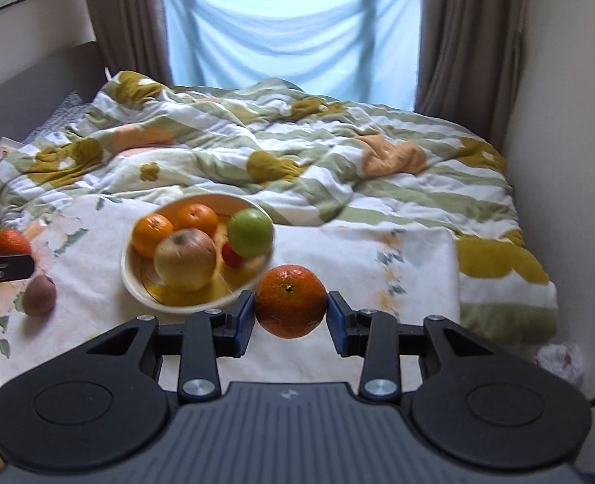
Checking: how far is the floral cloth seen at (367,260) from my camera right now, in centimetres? 37.6 cm
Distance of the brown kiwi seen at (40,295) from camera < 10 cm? no
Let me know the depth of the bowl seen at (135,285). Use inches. 12.6 in
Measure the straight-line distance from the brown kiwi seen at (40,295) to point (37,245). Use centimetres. 16.2 cm
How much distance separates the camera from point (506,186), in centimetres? 74.2 cm
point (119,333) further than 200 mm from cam no
